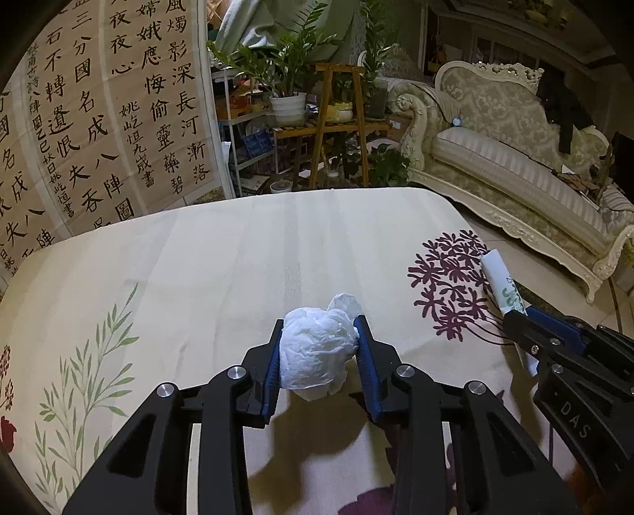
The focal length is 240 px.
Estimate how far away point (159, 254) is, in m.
0.197
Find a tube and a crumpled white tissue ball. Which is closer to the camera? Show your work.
Tube: at (501, 283), depth: about 13.3 cm
Crumpled white tissue ball: at (315, 355), depth: about 8.8 cm
Comparison: 8.8 < 13.3
Closer to the camera: crumpled white tissue ball
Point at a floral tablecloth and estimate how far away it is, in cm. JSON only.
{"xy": [198, 277], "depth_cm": 17.7}
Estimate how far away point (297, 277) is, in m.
0.178
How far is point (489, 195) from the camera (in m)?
1.100
